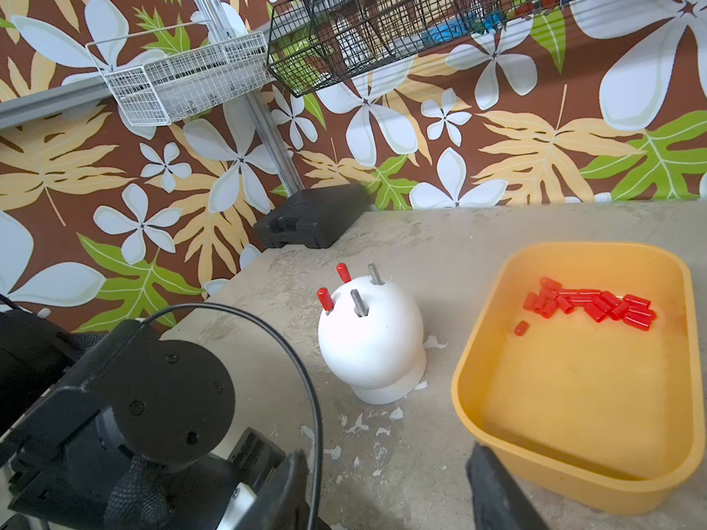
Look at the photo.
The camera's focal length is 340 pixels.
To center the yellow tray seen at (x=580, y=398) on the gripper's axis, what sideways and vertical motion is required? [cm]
17.6 right, 14.2 down
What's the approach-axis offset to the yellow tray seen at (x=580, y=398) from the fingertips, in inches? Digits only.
6.7
